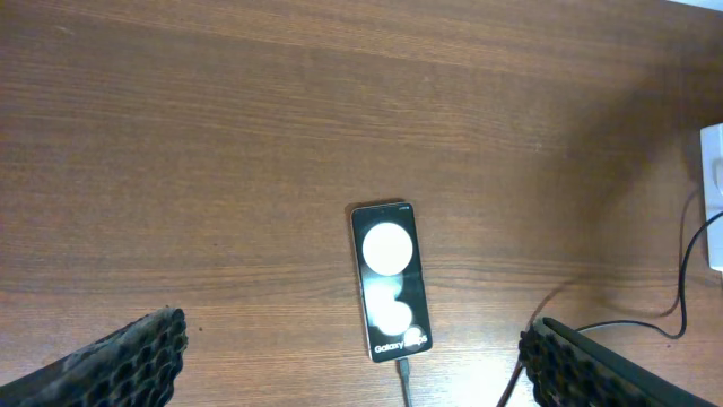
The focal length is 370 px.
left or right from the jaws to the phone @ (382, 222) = right
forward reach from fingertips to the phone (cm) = 28.2
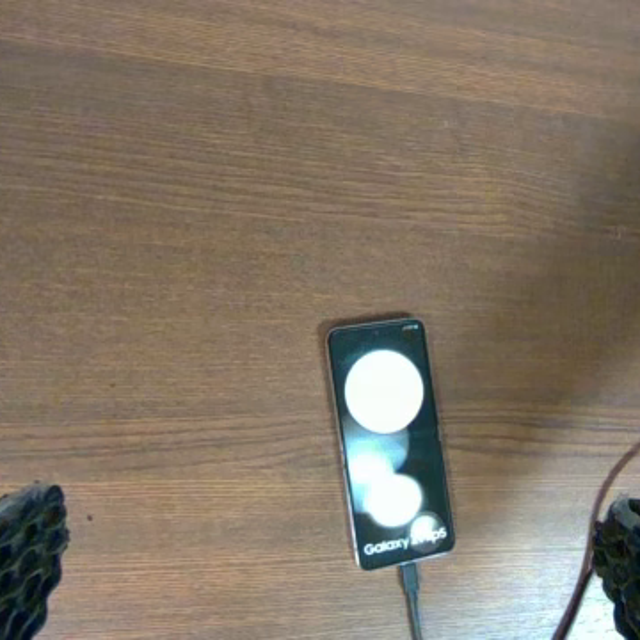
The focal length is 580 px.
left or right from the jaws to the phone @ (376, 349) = right
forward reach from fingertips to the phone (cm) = 28.2
